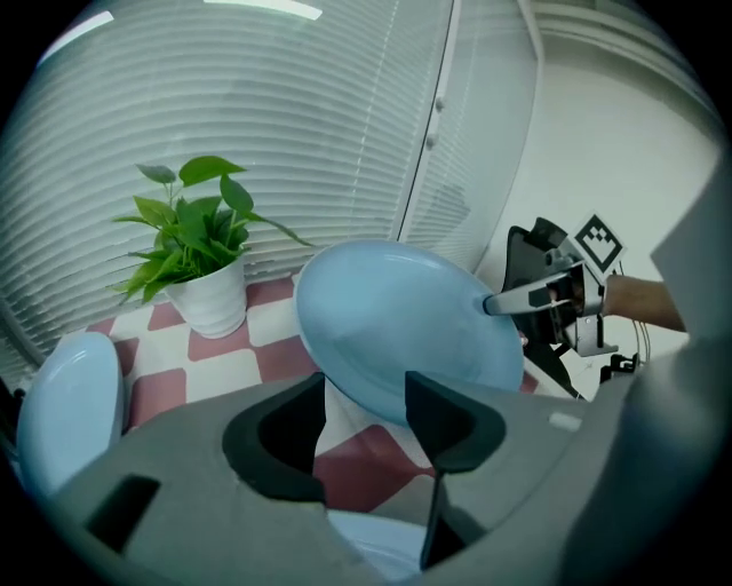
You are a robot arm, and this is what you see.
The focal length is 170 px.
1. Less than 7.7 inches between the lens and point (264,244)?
No.
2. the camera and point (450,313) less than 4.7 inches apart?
No.
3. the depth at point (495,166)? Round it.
25 inches.
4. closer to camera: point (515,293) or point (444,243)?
Point (515,293).
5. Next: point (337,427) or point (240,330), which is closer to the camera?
Point (337,427).
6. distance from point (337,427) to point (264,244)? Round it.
13 inches.
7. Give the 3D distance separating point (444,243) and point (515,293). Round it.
25 inches.
